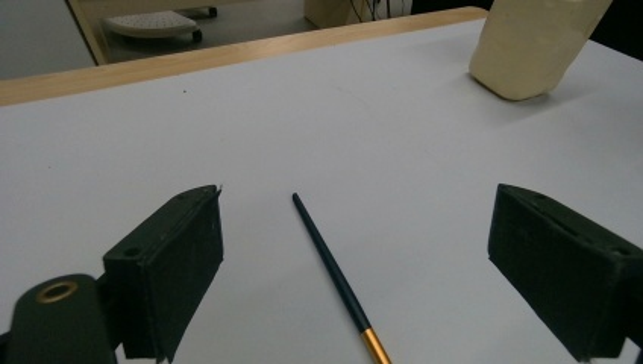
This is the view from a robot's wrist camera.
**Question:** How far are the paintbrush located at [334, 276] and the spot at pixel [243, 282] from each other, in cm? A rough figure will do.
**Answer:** approx 6 centimeters

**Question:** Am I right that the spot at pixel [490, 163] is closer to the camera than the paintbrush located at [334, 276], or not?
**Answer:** nope

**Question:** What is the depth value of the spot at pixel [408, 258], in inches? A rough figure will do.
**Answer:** Close to 9 inches.

